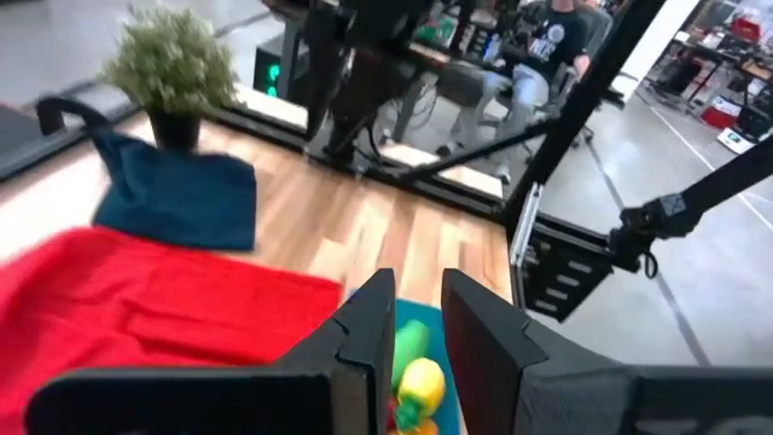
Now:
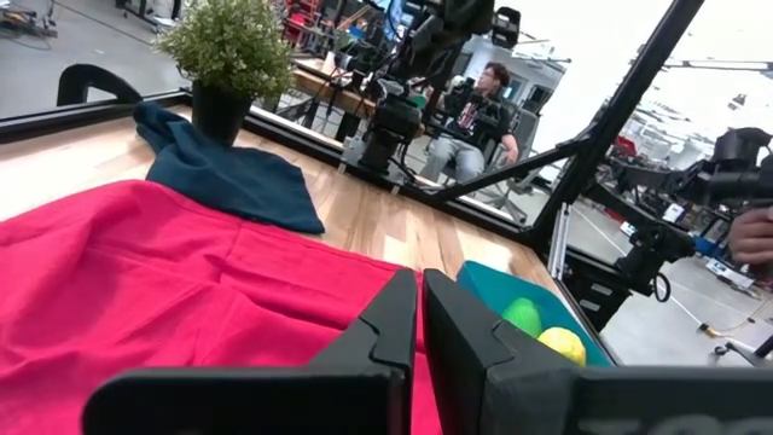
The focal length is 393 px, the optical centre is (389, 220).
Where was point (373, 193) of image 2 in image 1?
[333, 184]
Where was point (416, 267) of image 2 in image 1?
[340, 277]
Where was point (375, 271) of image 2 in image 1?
[291, 288]
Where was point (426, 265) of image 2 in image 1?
[355, 271]
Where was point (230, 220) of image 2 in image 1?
[161, 251]
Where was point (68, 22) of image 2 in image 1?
out of view
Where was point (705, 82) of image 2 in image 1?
out of view
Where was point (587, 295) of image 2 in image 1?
[565, 271]
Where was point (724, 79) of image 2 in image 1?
out of view
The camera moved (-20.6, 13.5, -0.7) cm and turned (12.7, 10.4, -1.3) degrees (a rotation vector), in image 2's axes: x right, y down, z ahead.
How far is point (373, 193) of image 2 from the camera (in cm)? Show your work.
In image 1: (333, 184)
Lens distortion: small
With the camera's turn undone = (333, 184) rotated by (-12.7, -10.4, 1.3) degrees = (257, 270)
Parallax in x = 257 - 373 = -116 px
Pixels from centre = 257 - 389 = -132 px
Depth = (focal length × move right - pixels from centre × move ahead) / parallax = (393 × (-20.6) - (-132) × (-0.7)) / (-116) = (-8095.8 - 92.4) / (-116) = -8188.2 / (-116) = 70.6 cm
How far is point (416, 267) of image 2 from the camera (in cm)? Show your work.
In image 1: (340, 277)
Lens distortion: small
With the camera's turn undone = (340, 277) rotated by (-12.7, -10.4, 1.3) degrees = (257, 373)
Parallax in x = 257 - 416 = -159 px
Pixels from centre = 257 - 389 = -132 px
Depth = (focal length × move right - pixels from centre × move ahead) / parallax = (393 × (-20.6) - (-132) × (-0.7)) / (-159) = (-8095.8 - 92.4) / (-159) = -8188.2 / (-159) = 51.5 cm
